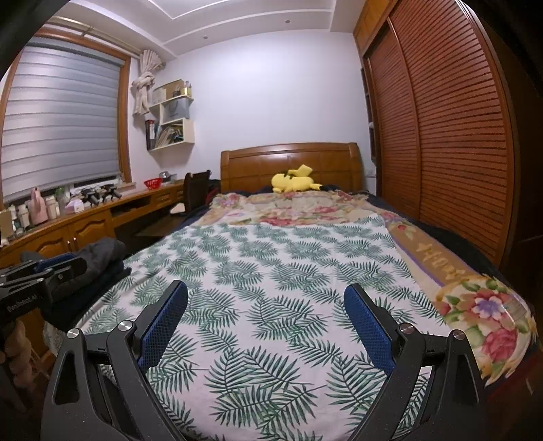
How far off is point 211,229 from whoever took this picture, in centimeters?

about 114.3 centimeters

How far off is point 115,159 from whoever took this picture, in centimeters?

about 165.0 centimeters

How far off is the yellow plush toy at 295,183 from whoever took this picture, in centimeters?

about 186.8 centimeters

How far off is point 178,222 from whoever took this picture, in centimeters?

about 163.9 centimeters

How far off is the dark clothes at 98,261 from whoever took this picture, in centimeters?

about 49.3 centimeters

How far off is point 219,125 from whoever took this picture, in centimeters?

about 211.0 centimeters

